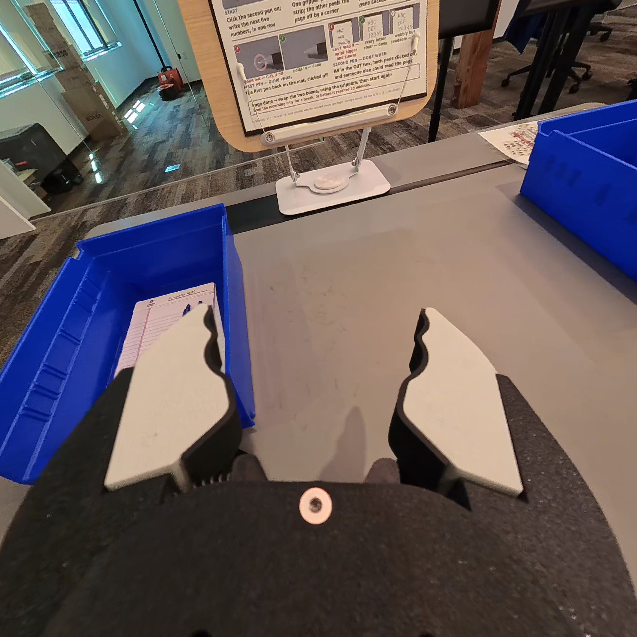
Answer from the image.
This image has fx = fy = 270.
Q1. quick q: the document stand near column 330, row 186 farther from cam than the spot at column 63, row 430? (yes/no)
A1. yes

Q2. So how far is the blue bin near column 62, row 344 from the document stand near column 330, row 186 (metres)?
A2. around 0.501 metres

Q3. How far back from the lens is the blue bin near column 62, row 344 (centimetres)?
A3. around 30.1 centimetres

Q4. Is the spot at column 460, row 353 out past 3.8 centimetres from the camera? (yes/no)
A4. yes

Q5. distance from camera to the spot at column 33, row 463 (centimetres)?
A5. around 23.9 centimetres

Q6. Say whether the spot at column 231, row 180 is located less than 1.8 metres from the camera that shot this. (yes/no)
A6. no

